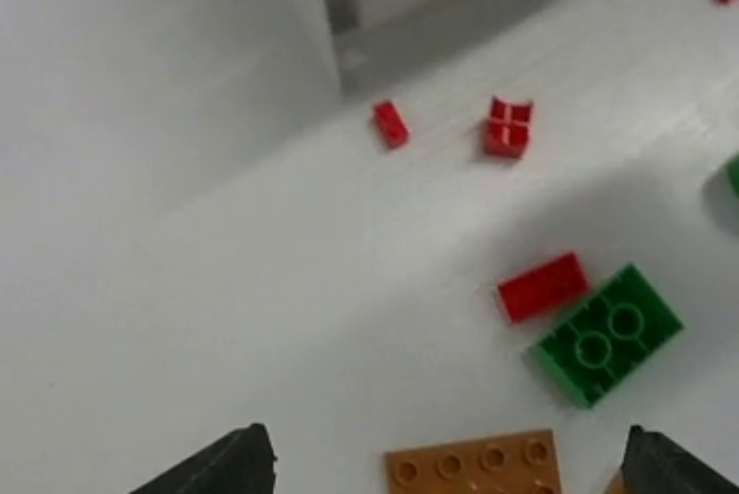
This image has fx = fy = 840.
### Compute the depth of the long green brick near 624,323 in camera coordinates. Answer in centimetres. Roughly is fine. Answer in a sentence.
From the lens, the long green brick near 624,323 is about 31 centimetres away.

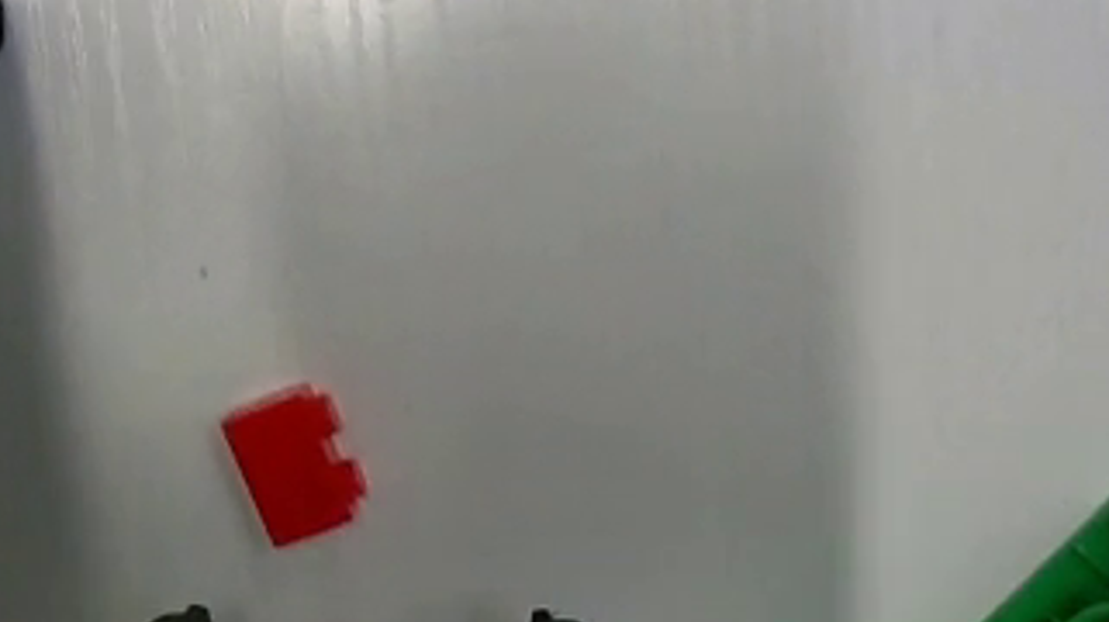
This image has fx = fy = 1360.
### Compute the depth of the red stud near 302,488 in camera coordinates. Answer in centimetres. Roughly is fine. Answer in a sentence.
From the lens, the red stud near 302,488 is about 15 centimetres away.

